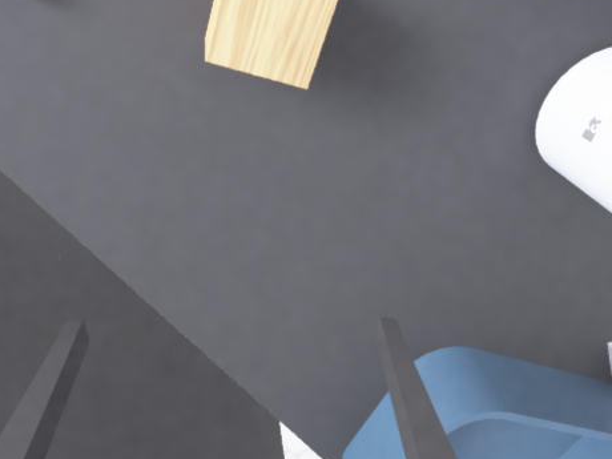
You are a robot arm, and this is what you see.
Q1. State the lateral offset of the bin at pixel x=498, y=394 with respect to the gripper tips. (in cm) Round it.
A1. 17 cm to the right.

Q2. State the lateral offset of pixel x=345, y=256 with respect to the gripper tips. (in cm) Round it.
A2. 6 cm to the right.

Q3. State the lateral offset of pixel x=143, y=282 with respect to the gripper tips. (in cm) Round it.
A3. 7 cm to the left.

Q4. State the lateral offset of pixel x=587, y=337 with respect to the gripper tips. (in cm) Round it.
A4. 25 cm to the right.

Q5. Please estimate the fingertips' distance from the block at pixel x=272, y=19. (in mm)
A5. Around 121 mm.

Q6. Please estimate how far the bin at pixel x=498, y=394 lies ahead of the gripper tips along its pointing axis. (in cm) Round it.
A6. Around 11 cm.

